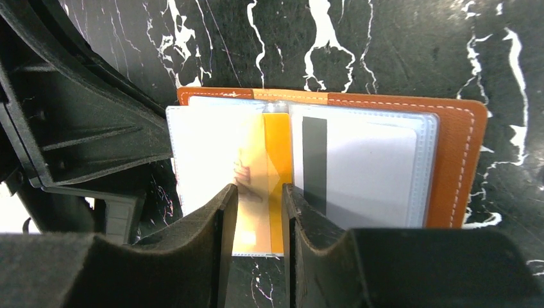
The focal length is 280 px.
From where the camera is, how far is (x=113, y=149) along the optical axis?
0.535ft

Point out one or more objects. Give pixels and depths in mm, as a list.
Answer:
- gold-orange card (272, 160): 145 mm

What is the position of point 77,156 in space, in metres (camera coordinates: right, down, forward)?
(-0.112, 0.000, 0.158)

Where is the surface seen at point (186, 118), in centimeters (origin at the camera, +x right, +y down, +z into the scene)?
(-4.8, -2.2, 15.5)

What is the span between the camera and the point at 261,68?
14.5cm

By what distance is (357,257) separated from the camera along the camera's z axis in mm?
38

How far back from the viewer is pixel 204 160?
16.1 cm

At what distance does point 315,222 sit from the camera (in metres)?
0.09

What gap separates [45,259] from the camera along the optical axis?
0.103 ft

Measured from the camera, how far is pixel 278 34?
13.2 centimetres

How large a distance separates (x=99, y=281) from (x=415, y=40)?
0.11m

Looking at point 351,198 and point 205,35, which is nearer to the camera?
point 351,198

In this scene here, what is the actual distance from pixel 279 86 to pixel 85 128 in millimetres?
109

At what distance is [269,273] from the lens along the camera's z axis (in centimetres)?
19.9

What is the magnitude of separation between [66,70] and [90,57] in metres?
0.03

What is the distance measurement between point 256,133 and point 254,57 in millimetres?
40

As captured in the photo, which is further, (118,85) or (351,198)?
(118,85)

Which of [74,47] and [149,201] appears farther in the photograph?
[149,201]
